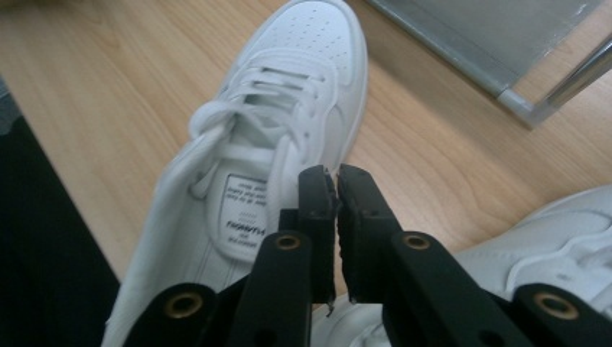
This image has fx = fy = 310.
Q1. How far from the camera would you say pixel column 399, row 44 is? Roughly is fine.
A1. About 272 millimeters.

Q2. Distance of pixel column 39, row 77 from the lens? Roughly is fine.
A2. About 284 millimeters.

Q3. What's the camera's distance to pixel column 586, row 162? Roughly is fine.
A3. About 226 millimeters.

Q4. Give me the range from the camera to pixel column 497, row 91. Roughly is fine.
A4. About 242 millimeters.

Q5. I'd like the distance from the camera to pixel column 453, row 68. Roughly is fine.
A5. About 261 millimeters.

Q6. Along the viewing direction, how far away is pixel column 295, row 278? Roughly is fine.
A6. About 60 millimeters.

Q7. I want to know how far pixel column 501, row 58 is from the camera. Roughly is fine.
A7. About 257 millimeters.

